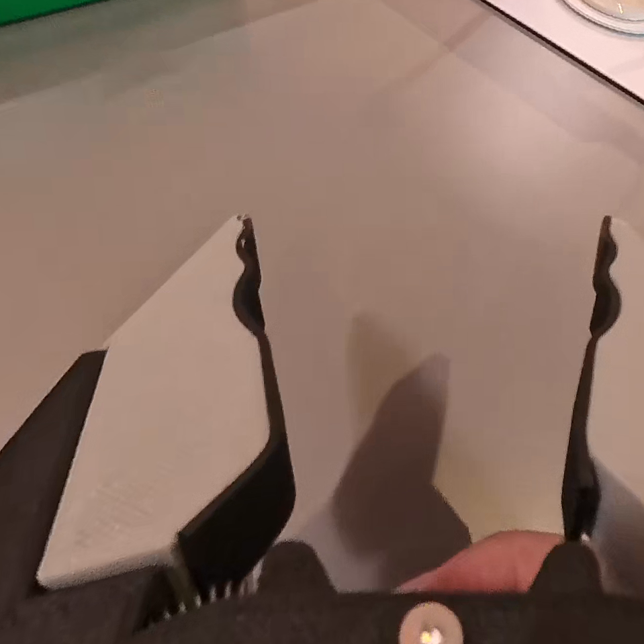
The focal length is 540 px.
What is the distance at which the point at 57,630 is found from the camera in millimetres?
63

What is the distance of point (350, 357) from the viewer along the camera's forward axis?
0.20m

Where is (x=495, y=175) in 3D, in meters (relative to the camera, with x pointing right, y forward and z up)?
(0.085, 0.244, 0.072)

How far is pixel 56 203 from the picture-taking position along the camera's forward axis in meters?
0.22

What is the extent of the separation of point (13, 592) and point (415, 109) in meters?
0.25

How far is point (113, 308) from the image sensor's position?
20.1cm

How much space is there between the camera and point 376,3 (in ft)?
1.02

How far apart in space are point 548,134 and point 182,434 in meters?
0.26

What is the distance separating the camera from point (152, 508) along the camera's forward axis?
7.2cm

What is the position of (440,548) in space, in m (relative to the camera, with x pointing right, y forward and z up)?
(0.038, 0.165, -0.066)

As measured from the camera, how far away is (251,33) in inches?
11.24

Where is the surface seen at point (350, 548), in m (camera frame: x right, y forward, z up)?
(0.011, 0.165, -0.064)

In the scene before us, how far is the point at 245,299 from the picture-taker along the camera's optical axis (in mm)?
106

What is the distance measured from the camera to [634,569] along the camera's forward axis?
6.5 cm
